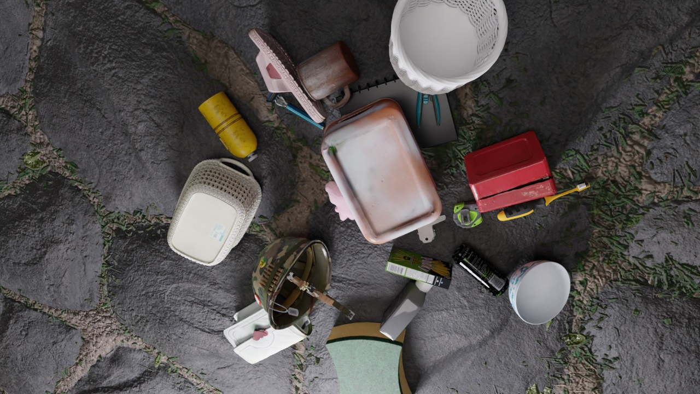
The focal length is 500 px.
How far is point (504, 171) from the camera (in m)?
0.960
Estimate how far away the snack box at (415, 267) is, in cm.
116.4
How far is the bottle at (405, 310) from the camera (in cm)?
120.3
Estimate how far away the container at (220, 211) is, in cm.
120.6
